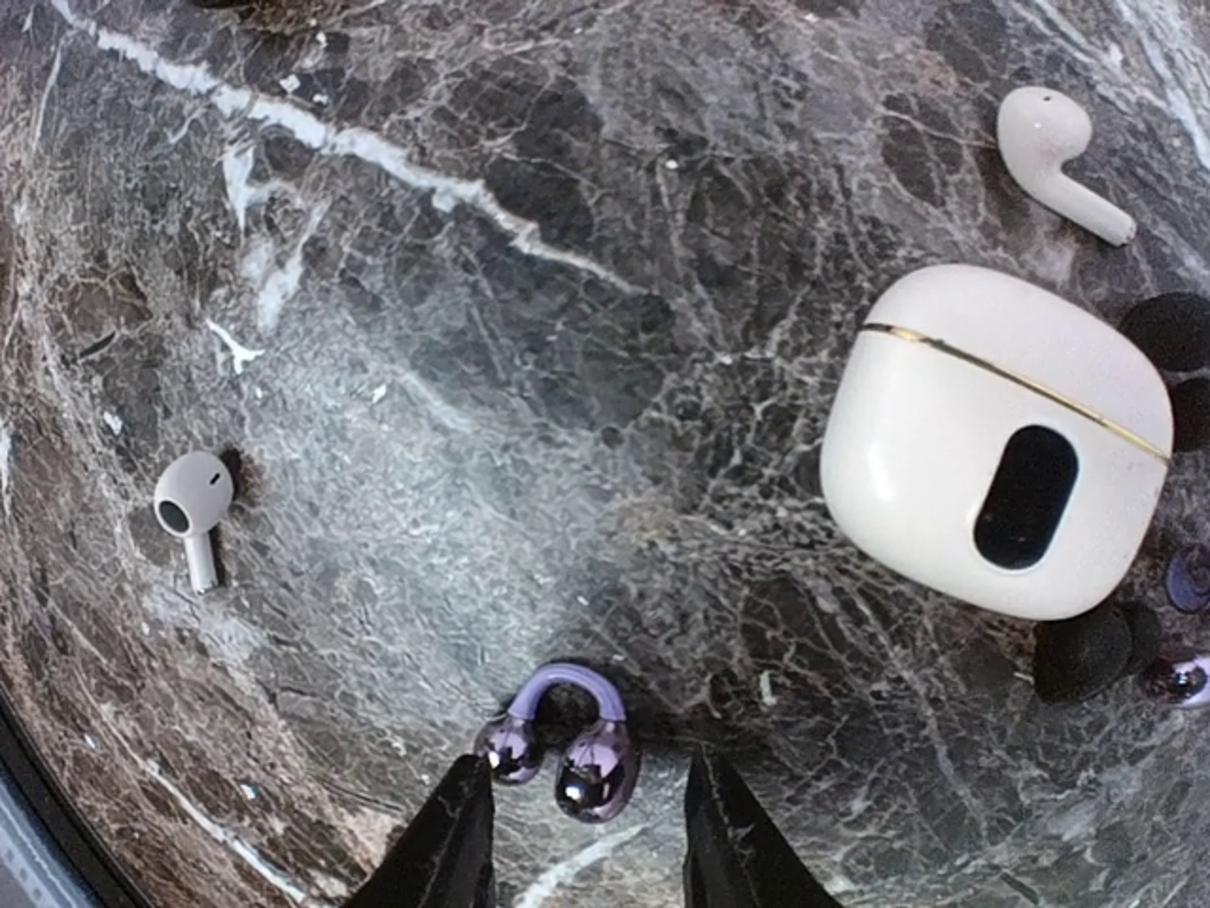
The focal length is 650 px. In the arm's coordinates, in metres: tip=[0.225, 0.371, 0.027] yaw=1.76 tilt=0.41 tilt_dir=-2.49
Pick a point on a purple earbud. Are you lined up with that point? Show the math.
Purple earbud: pixel (598, 774)
Spot straight below the gripper: (589, 784)
Offset right in the image ≈ 0.000 m
Offset up in the image ≈ 0.001 m
Image right, in the arm's axes = (cos(yaw), sin(yaw)) = (cos(1.76), sin(1.76)) = (-0.188, 0.982)
Image up, in the arm's axes = (-sin(yaw), cos(yaw)) = (-0.982, -0.188)
Move = offset right * image right + offset up * image up = 0.000 * (-0.188, 0.982) + 0.001 * (-0.982, -0.188) = (-0.001, 0.000) m
Goal = tip + move = (0.225, 0.371) + (-0.001, 0.000) = (0.224, 0.371) m
Length of the move = sqrt((-0.001)^2 + 0.000^2) = 0.001 m
Lined up (within 0.02 m)? 0.001 < 0.02, so yes
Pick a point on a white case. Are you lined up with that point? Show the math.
White case: pixel (968, 358)
Spot straight below the gripper: (589, 784)
Offset right in the image ≈ 0.049 m
Offset up in the image ≈ 0.065 m
Image right, in the arm's axes = (cos(yaw), sin(yaw)) = (cos(1.76), sin(1.76)) = (-0.188, 0.982)
Image up, in the arm's axes = (-sin(yaw), cos(yaw)) = (-0.982, -0.188)
Move = offset right * image right + offset up * image up = 0.049 * (-0.188, 0.982) + 0.065 * (-0.982, -0.188) = (-0.073, 0.036) m
Goal = tip + move = (0.225, 0.371) + (-0.073, 0.036) = (0.152, 0.407) m
Length of the move = sqrt((-0.073)^2 + 0.036^2) = 0.081 m
Lined up (within 0.02 m)? 0.081 >= 0.02, so no
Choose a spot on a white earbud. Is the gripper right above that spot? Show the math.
White earbud: pixel (1044, 131)
Spot straight below the gripper: (589, 784)
Offset right in the image ≈ 0.072 m
Offset up in the image ≈ 0.102 m
Image right, in the arm's axes = (cos(yaw), sin(yaw)) = (cos(1.76), sin(1.76)) = (-0.188, 0.982)
Image up, in the arm's axes = (-sin(yaw), cos(yaw)) = (-0.982, -0.188)
Move = offset right * image right + offset up * image up = 0.072 * (-0.188, 0.982) + 0.102 * (-0.982, -0.188) = (-0.114, 0.052) m
Goal = tip + move = (0.225, 0.371) + (-0.114, 0.052) = (0.111, 0.423) m
Length of the move = sqrt((-0.114)^2 + 0.052^2) = 0.125 m
Lined up (within 0.02 m)? 0.125 >= 0.02, so no
